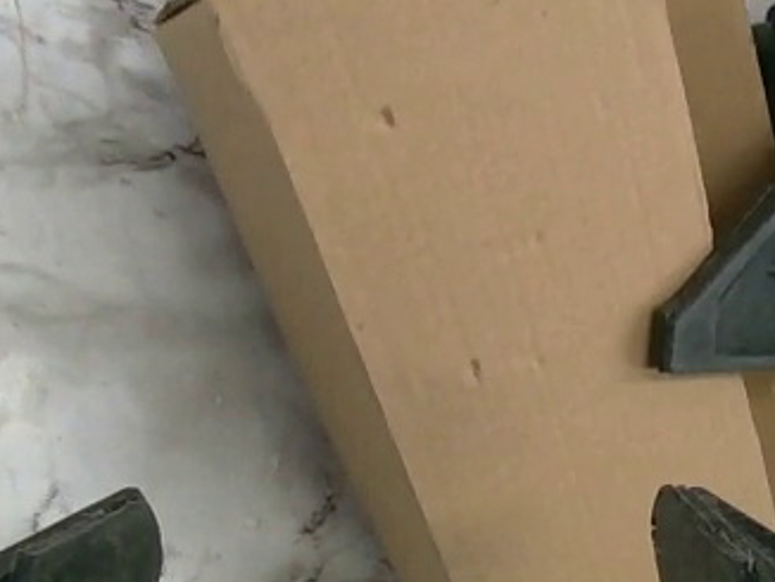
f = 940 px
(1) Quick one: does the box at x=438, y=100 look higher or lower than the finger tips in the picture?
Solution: Higher
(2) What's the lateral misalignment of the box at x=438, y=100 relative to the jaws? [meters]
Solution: Right: 0.006 m
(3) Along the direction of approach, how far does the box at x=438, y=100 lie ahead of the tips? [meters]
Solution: About 0.073 m
